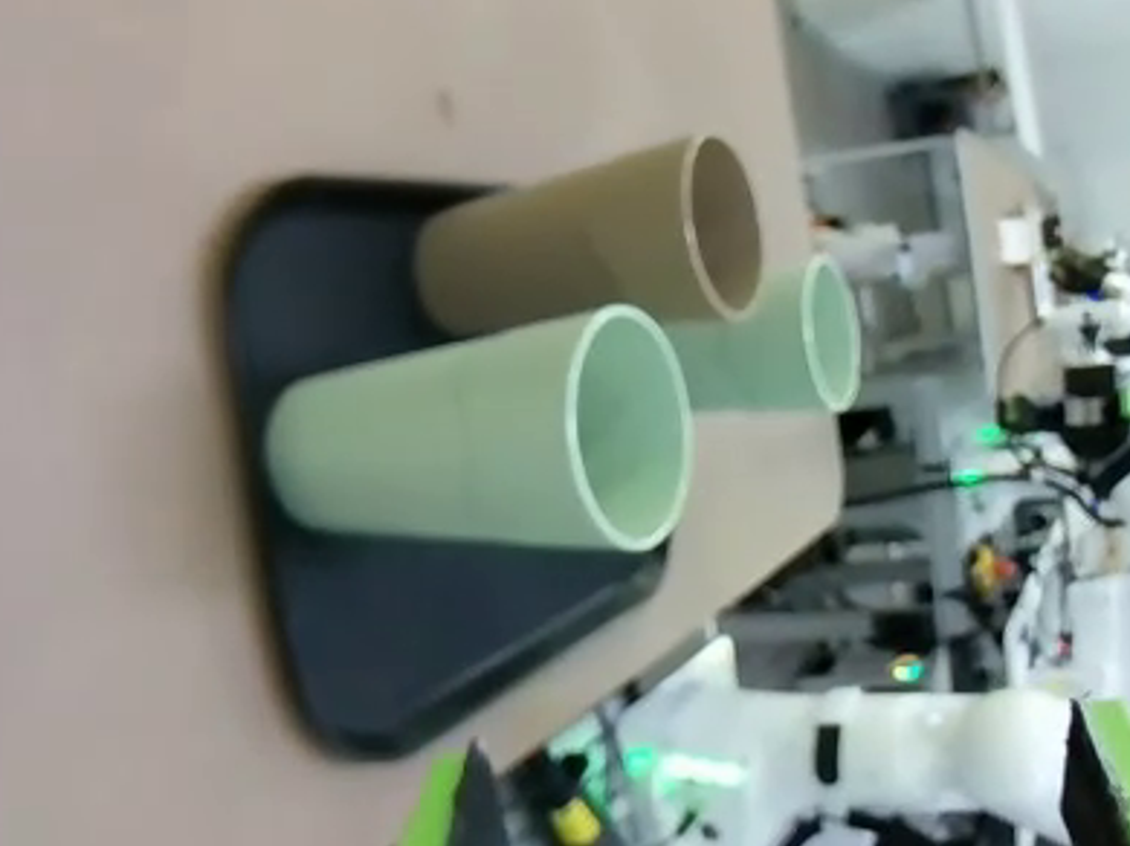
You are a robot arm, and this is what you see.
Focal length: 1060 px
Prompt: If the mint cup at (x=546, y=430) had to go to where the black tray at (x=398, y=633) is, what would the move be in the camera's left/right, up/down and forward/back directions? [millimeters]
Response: 91 millimetres to the left, 106 millimetres down and 128 millimetres forward

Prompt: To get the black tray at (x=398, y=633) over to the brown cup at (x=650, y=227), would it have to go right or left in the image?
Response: Right

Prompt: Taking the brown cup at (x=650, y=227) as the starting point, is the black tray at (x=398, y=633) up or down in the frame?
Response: Down

